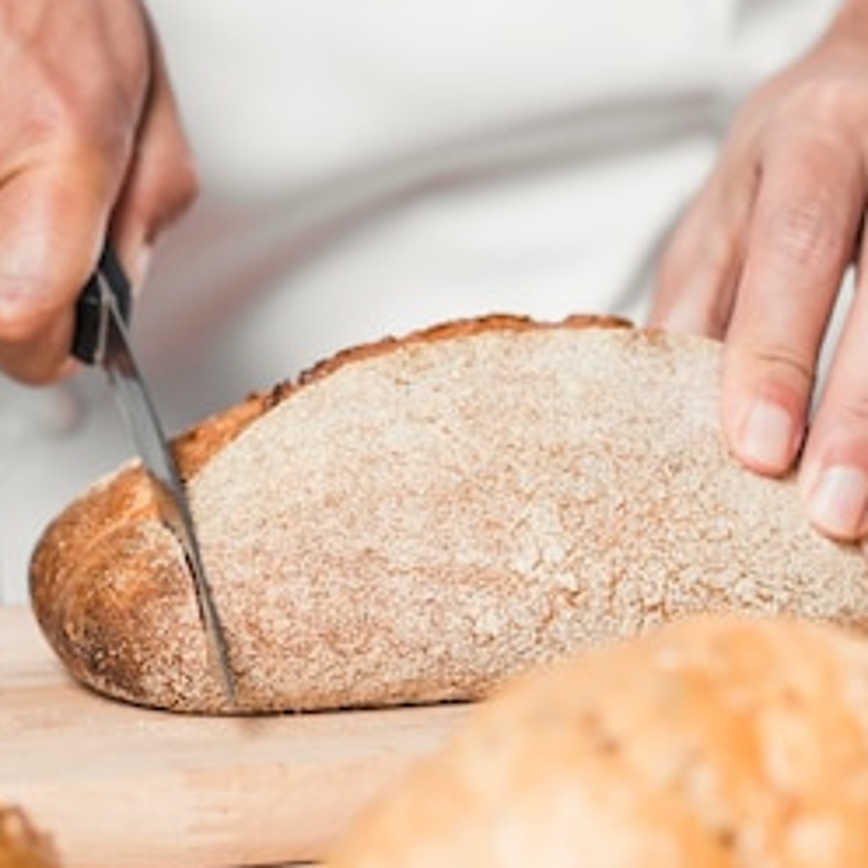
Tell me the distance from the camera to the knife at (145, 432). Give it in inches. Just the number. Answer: 39.4
